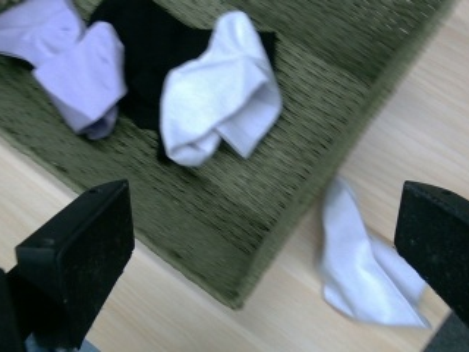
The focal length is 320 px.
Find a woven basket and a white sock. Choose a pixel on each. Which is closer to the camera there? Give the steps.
Woven basket: pixel (219, 210), depth ≈ 32.6 cm
White sock: pixel (220, 94), depth ≈ 28.9 cm
Depths: 28.9 < 32.6
Closer: white sock
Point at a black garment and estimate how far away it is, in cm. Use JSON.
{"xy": [163, 43], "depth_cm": 31.7}
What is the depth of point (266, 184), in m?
0.321
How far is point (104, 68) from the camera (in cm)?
30.5
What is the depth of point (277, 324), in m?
0.319
